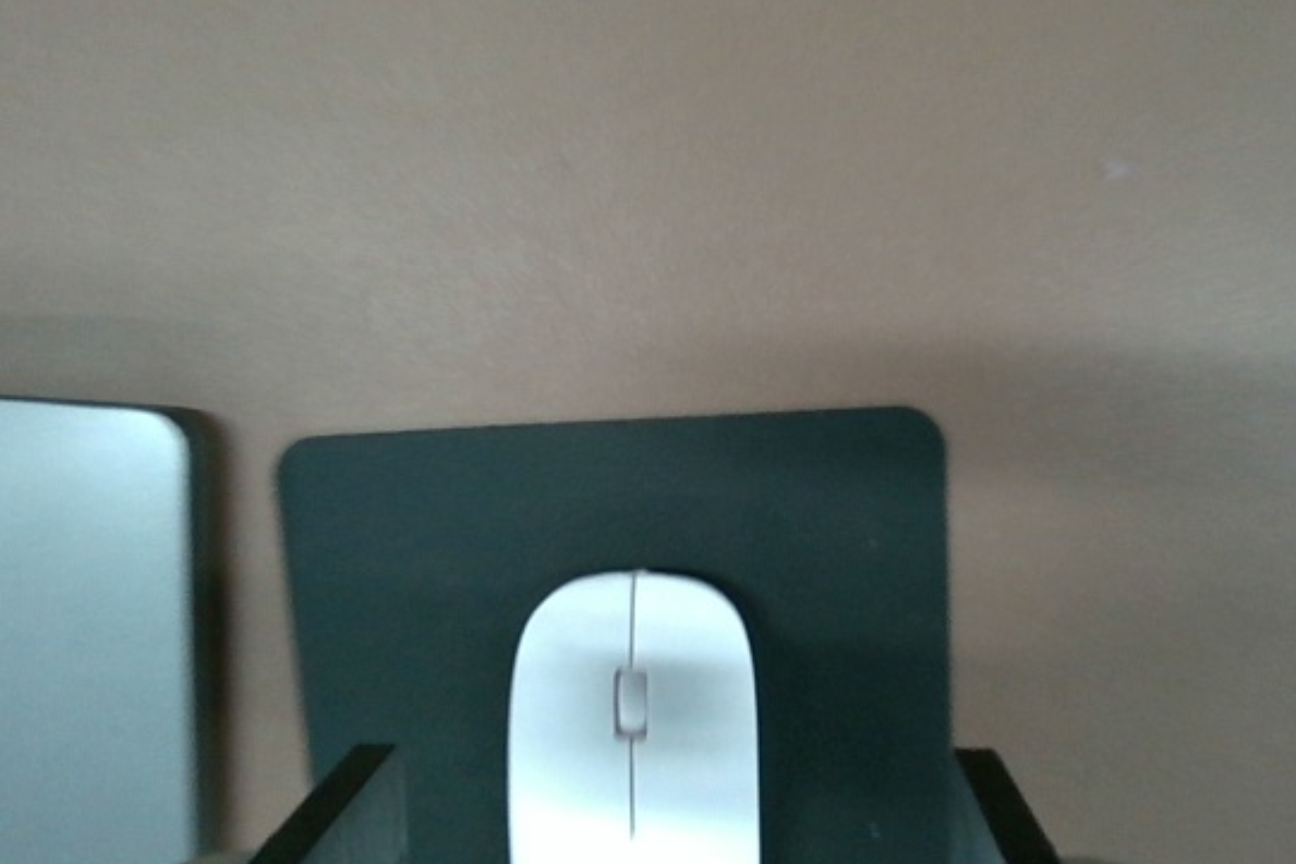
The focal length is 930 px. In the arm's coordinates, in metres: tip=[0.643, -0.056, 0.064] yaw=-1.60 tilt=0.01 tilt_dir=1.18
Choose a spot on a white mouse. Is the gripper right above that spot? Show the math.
White mouse: at (636, 786)
Where the gripper would land: (692, 697)
Gap right in the picture ≈ -0.013 m
Gap up in the picture ≈ -0.021 m
Picture right, in the arm's axes = (cos(yaw), sin(yaw)) = (cos(-1.60), sin(-1.60)) = (-0.029, -1.000)
Picture up, in the arm's axes = (-sin(yaw), cos(yaw)) = (1.000, -0.029)
Move = gap right · picture right + gap up · picture up = -0.013 · (-0.029, -1.000) + (-0.021) · (1.000, -0.029) = (-0.021, 0.014) m
Goal = tip + move = (0.643, -0.056) + (-0.021, 0.014) = (0.622, -0.042) m
Distance to move = √((-0.021)² + 0.014²) = 0.025 m
Lined up (within 0.02 m)? 0.025 ≥ 0.02, so no
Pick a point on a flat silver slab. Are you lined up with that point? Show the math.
Flat silver slab: at (65, 630)
Where the gripper would land: (692, 697)
Gap right in the picture ≈ -0.150 m
Gap up in the picture ≈ 0.017 m
Picture right, in the arm's axes = (cos(yaw), sin(yaw)) = (cos(-1.60), sin(-1.60)) = (-0.029, -1.000)
Picture up, in the arm's axes = (-sin(yaw), cos(yaw)) = (1.000, -0.029)
Move = gap right · picture right + gap up · picture up = -0.150 · (-0.029, -1.000) + 0.017 · (1.000, -0.029) = (0.021, 0.150) m
Goal = tip + move = (0.643, -0.056) + (0.021, 0.150) = (0.664, 0.094) m
Distance to move = √(0.021² + 0.150²) = 0.151 m
Lined up (within 0.02 m)? 0.151 ≥ 0.02, so no
